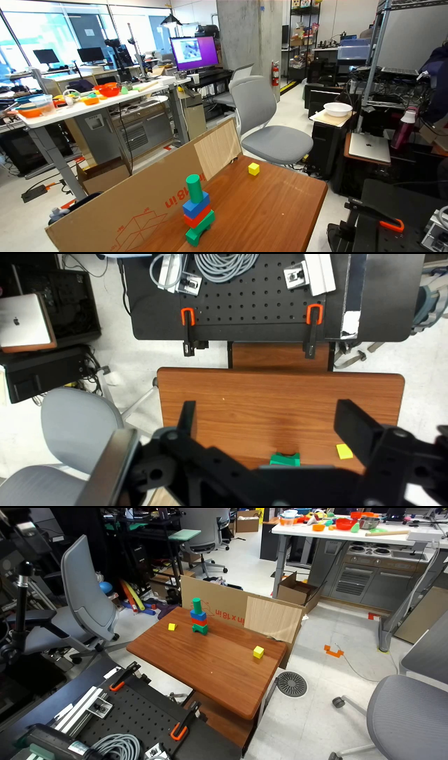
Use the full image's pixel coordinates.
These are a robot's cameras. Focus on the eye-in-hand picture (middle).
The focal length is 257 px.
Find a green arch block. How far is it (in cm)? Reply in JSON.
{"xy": [285, 460], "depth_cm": 64.4}
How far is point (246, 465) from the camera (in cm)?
73.2
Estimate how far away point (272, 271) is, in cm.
51.0
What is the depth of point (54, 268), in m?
1.491
